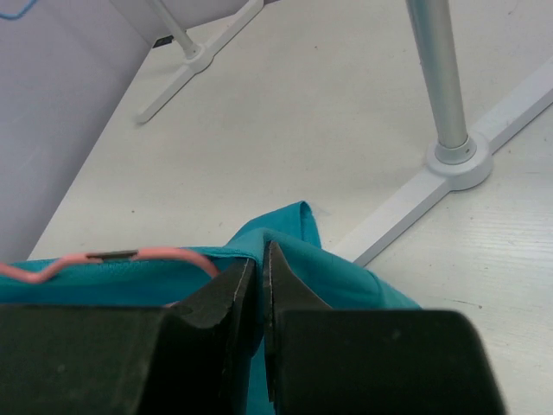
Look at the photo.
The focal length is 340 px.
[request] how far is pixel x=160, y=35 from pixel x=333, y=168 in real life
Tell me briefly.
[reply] Straight line: 28.0 inches.
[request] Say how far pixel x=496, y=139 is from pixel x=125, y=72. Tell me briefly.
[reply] approx 33.1 inches
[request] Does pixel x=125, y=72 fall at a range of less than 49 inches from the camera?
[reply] Yes.
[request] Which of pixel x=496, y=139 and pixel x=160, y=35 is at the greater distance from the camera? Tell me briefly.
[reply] That's pixel x=160, y=35.
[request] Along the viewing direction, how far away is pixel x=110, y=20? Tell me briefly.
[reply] It's 31.7 inches away.
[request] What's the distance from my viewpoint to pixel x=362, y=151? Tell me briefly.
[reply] 16.2 inches or so.
